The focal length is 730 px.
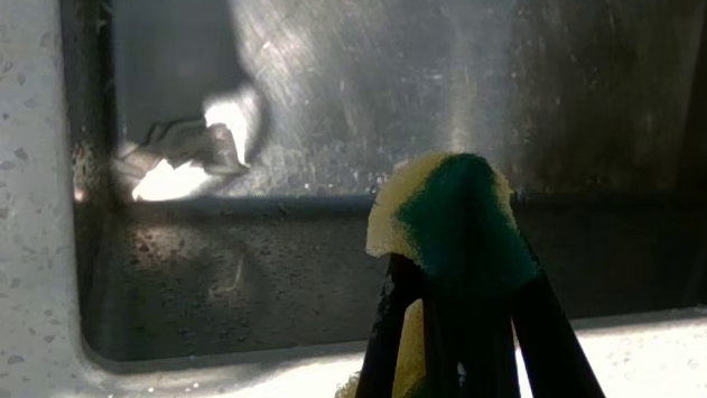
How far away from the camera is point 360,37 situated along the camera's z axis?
47.6 centimetres

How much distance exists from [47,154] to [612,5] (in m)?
0.425

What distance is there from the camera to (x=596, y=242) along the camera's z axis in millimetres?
443

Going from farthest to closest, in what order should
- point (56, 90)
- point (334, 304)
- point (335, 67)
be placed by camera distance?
point (335, 67), point (334, 304), point (56, 90)

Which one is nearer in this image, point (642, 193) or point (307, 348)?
point (307, 348)

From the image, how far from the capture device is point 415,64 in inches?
19.15

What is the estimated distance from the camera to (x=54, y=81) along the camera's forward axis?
9.15 inches

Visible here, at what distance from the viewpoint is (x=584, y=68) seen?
0.526 m

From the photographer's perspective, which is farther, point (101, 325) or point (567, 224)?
point (567, 224)

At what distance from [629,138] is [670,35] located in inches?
3.21

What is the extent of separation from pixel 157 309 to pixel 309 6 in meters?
0.232

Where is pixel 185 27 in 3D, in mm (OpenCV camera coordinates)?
(-97, -99, 442)

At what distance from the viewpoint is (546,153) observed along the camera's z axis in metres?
0.524

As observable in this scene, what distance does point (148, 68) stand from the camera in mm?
437

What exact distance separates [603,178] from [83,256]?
39.8 cm

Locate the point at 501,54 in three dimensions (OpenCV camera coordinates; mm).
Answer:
(102, -98, 506)

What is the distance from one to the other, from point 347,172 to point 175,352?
0.747 feet

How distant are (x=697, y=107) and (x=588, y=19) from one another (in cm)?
11.5

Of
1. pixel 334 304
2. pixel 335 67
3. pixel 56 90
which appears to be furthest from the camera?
pixel 335 67

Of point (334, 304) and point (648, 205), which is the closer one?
point (334, 304)

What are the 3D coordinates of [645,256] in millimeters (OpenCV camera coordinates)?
(171, 34, 414)

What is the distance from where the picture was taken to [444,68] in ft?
1.618

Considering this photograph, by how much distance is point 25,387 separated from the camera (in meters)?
0.241
